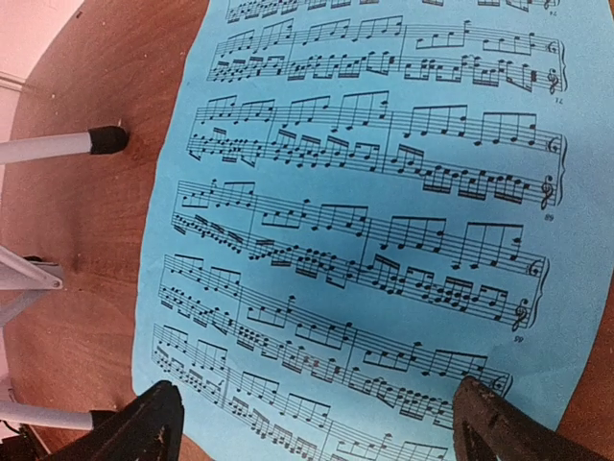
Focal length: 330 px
I need to center on the blue sheet at (380, 220). Shift left or right? Tell me briefly.
Answer: From what I can see, right.
How far forward until the jaws are level with the blue sheet at (380, 220), in millimetres? Roughly is fine. Tell me briefly.
Answer: 38mm in the pointing direction.
My camera shows the blue sheet at (380, 220); should I move up or down in this frame to point straight at it? Tell me briefly.
Answer: Camera frame says up.
